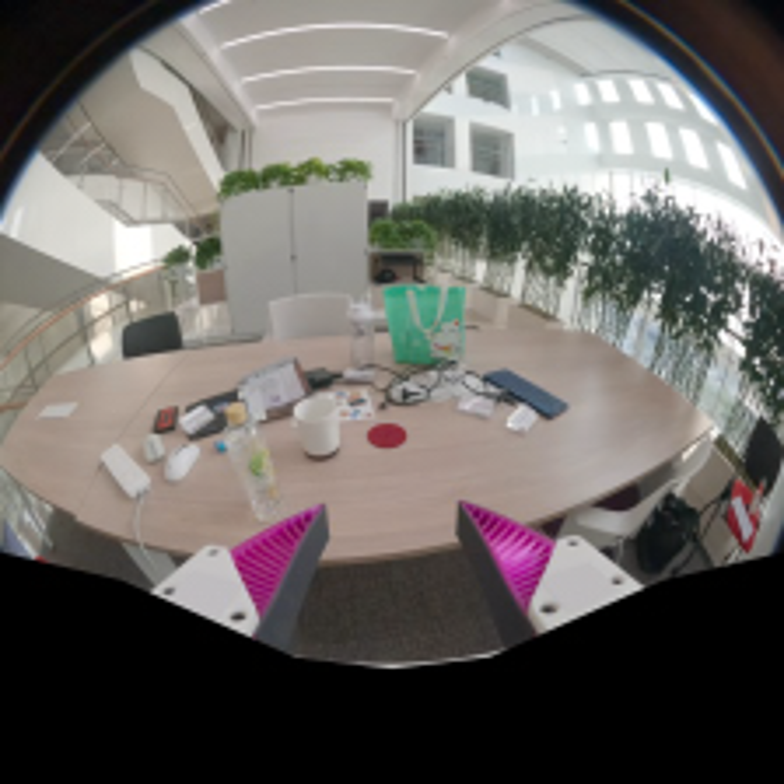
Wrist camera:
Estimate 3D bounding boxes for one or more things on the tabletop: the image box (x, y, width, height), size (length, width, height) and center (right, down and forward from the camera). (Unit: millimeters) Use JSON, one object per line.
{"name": "clear plastic bottle", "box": [224, 420, 56, 102], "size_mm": [63, 31, 192], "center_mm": [-206, 143, 430]}

